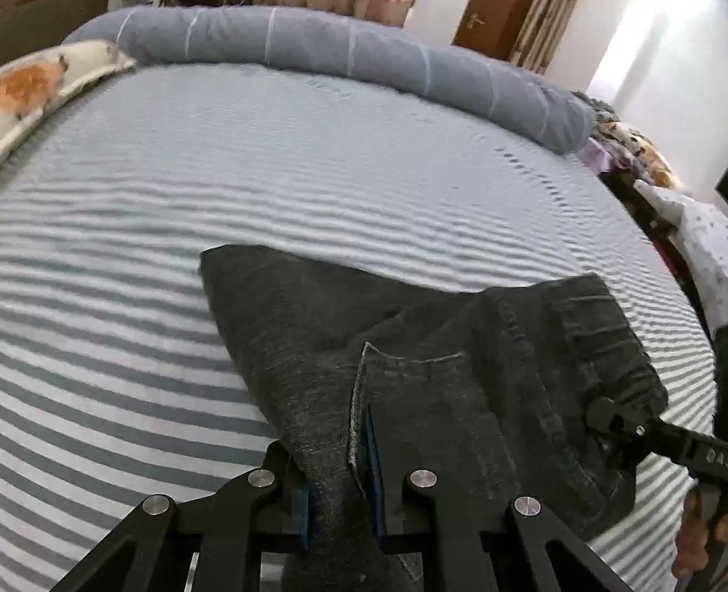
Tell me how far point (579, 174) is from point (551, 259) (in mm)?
739

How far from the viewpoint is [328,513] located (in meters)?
0.09

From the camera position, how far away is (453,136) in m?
0.62

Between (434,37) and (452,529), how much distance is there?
3.64 metres

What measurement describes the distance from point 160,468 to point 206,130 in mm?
399

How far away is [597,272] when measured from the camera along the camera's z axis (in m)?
0.46

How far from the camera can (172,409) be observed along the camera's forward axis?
16.8cm

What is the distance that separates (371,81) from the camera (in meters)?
0.72

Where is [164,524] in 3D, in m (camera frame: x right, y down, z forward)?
(-0.041, 0.047, 0.051)

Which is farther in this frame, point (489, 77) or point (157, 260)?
point (489, 77)

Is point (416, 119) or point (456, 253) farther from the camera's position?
point (416, 119)

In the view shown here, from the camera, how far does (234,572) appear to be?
0.04m

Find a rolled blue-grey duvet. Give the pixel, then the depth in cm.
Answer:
[338, 51], 66.3 cm

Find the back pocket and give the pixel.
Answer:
(410, 391)

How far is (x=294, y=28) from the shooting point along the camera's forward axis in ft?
2.03

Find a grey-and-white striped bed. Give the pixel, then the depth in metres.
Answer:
[114, 335], 0.181 metres

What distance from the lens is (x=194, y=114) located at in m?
0.40

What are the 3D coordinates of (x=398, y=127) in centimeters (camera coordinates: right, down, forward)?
(6.4, -29.5, 54.9)

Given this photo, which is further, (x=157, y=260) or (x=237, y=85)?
(x=237, y=85)

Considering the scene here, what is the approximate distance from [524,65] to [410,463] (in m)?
3.92
